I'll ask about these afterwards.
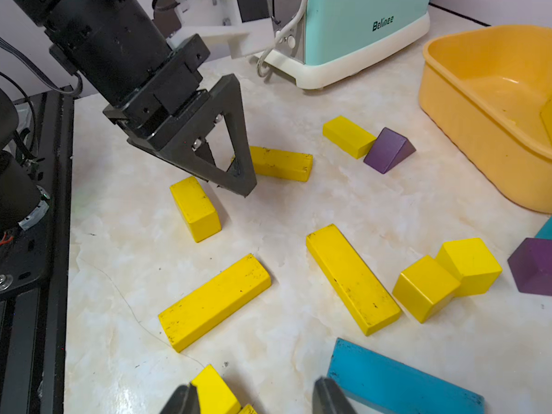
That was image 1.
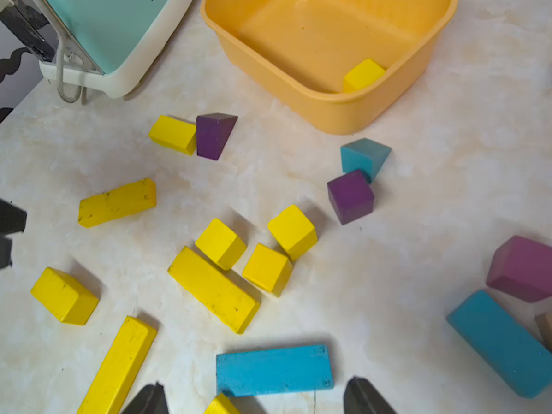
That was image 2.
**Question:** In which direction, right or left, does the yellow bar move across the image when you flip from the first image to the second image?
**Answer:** left

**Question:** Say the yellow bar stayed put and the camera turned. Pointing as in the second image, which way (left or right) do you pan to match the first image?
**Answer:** left

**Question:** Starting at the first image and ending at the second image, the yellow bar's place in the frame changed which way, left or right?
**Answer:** left

